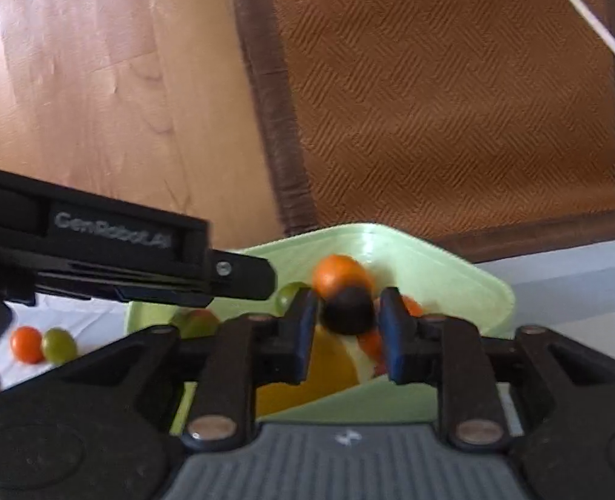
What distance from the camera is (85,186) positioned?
47.8 centimetres

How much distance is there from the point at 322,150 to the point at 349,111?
1.70 inches

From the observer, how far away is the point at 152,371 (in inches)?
3.00

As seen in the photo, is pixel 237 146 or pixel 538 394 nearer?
pixel 538 394

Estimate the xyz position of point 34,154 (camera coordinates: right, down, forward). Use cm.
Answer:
(-33.7, -10.4, 47.2)

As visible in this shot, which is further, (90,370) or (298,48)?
(298,48)

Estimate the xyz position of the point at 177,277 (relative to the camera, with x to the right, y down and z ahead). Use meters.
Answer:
(-0.038, 0.009, 0.129)

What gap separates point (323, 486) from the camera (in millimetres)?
50

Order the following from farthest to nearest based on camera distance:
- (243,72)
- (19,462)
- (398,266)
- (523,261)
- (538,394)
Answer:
1. (243,72)
2. (523,261)
3. (398,266)
4. (538,394)
5. (19,462)

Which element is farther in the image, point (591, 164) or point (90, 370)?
point (591, 164)

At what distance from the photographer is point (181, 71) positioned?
0.412m

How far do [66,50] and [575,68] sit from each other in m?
0.536

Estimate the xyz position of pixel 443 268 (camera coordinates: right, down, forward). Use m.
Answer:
(0.073, 0.011, 0.237)

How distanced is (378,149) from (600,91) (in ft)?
0.767

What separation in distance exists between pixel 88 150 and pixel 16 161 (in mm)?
124

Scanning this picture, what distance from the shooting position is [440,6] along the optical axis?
0.342 metres

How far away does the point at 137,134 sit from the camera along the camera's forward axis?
1.462ft

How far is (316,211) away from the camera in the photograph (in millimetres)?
439

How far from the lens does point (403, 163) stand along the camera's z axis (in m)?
0.405

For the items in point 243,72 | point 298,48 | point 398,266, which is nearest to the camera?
point 398,266

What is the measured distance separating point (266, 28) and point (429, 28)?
0.146 meters

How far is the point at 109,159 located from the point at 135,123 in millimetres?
54

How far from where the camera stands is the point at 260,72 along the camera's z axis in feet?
1.267
